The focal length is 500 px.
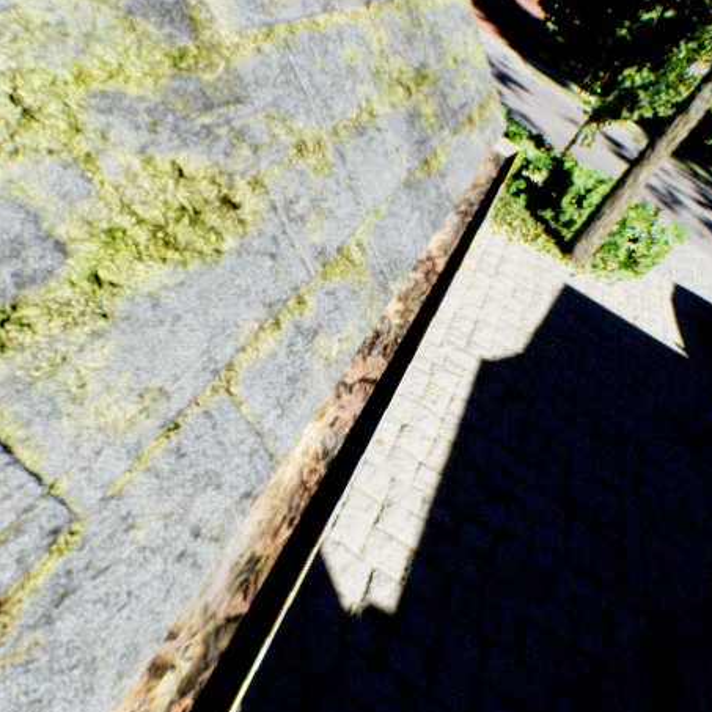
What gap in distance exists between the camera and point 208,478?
109 centimetres

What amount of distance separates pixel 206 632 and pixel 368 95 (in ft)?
6.40

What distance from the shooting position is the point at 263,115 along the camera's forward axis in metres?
1.46

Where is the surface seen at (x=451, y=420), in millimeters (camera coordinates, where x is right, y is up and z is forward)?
(1271, -864, 6675)

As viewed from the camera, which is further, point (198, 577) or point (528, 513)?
point (528, 513)

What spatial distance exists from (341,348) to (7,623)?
3.51 ft

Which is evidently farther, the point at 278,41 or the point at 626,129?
the point at 626,129

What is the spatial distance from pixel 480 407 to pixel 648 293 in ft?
24.5

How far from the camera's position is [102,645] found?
0.84m

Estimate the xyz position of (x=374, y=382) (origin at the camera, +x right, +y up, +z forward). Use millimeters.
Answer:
(71, -104, 1906)

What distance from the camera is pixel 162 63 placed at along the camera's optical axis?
1179 mm

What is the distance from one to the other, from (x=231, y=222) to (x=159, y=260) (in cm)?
26

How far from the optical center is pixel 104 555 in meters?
0.87

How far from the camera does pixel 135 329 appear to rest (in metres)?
1.00

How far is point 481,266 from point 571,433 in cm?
372

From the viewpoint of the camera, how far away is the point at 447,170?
2.67m

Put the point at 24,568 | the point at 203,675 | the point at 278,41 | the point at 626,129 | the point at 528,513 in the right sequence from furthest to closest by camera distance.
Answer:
the point at 626,129 → the point at 528,513 → the point at 278,41 → the point at 203,675 → the point at 24,568

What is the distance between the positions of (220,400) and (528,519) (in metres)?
5.79

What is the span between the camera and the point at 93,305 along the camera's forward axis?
94cm

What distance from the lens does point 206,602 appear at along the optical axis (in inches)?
47.2

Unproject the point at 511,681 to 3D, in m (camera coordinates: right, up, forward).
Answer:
(1.47, -3.09, 4.69)

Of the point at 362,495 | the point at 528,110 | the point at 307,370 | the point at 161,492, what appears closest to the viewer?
the point at 161,492

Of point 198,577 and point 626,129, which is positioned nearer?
point 198,577
